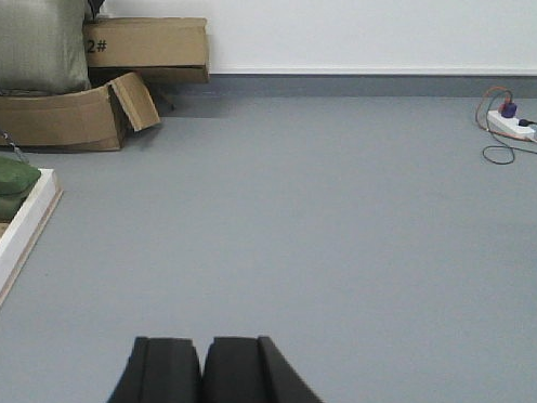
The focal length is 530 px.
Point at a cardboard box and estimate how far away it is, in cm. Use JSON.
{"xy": [167, 51], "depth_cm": 215.8}
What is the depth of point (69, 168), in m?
2.044
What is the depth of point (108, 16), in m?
2.365
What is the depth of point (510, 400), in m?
1.169
